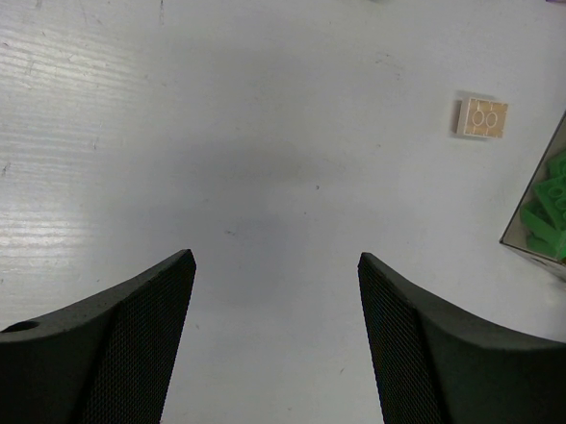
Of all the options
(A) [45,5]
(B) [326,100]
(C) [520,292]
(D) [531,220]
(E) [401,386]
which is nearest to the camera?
(E) [401,386]

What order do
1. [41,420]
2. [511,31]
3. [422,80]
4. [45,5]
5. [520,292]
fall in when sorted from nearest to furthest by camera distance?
[41,420]
[45,5]
[422,80]
[511,31]
[520,292]

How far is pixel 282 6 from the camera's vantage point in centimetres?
25.5

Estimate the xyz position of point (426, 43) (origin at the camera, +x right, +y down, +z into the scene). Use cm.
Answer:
(11.7, -13.7, 30.3)

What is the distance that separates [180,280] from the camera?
13.5 centimetres

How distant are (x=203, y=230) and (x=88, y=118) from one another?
0.102 m

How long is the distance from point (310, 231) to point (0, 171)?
208 millimetres

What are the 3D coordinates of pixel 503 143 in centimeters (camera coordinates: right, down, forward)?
(21.4, -6.6, 35.8)

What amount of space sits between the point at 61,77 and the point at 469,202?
1.135 feet

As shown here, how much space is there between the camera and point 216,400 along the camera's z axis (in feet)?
1.006

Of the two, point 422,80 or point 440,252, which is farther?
point 440,252

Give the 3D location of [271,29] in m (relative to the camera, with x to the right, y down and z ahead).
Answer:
(-0.008, -0.125, 0.257)

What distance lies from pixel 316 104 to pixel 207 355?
0.690ft

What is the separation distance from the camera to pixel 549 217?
35.6 centimetres

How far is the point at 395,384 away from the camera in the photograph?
9.9cm

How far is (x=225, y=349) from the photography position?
0.980 ft

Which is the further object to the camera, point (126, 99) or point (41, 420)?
point (126, 99)

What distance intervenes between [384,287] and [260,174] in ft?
0.590

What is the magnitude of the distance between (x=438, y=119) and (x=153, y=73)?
233mm

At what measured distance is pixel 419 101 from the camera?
312 mm

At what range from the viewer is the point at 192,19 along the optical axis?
0.238 metres

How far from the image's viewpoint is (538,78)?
0.356 m

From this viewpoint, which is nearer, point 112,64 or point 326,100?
point 112,64
